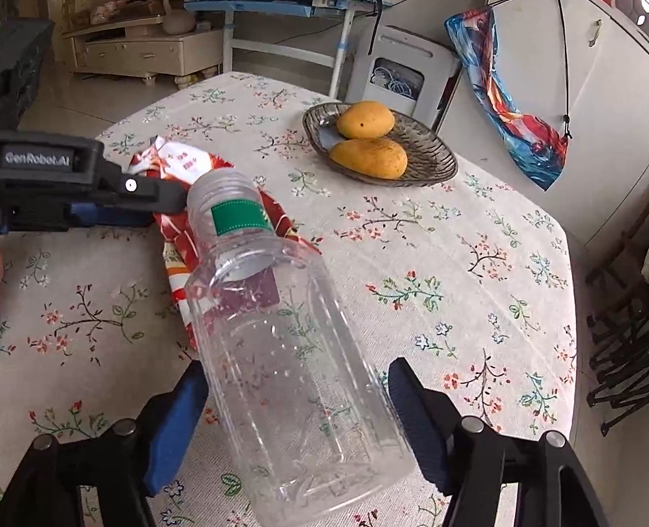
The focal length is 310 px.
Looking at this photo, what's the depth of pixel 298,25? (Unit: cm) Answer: 113.3 centimetres
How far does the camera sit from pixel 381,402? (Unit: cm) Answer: 9.7 centimetres
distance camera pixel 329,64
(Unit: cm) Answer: 110.1 centimetres
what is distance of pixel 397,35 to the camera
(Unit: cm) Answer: 87.2 centimetres
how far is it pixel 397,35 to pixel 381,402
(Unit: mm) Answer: 1203 millimetres
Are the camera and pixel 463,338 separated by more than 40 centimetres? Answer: nope
